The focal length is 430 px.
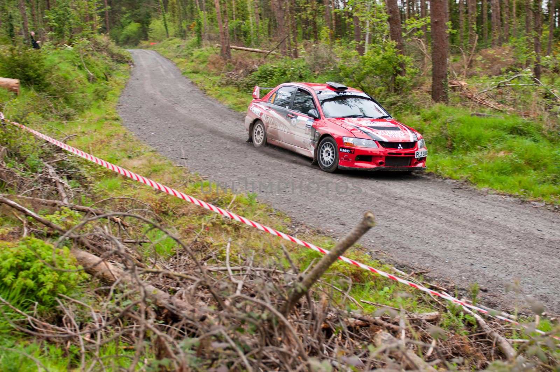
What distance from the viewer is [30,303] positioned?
333cm

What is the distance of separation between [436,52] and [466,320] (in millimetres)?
11100

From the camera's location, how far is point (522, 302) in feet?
14.3

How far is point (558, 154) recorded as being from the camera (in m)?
8.95

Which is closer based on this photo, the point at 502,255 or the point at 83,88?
the point at 502,255

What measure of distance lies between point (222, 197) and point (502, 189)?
5451mm

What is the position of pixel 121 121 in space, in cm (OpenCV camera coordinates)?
(-499, -202, 1349)

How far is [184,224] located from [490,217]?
468 cm

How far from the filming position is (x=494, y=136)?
403 inches

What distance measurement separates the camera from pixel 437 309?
4125 millimetres

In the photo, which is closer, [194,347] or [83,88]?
[194,347]

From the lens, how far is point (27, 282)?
3252 millimetres

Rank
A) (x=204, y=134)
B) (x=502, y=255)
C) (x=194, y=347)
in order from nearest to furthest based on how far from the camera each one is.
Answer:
(x=194, y=347), (x=502, y=255), (x=204, y=134)

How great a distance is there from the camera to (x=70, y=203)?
17.2 ft

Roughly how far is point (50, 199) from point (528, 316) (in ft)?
19.1

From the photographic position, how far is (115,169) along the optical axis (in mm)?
7340

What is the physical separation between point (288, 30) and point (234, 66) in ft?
19.2

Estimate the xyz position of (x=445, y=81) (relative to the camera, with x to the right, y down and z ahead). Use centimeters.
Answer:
(500, -316, 1300)

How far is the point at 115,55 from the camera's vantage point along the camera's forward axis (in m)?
31.1

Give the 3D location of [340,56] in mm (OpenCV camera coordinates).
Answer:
(2116, -4553, 15141)

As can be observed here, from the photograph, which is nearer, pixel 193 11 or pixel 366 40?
pixel 366 40

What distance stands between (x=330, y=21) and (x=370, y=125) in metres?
34.7

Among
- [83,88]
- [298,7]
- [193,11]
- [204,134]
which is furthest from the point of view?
[193,11]
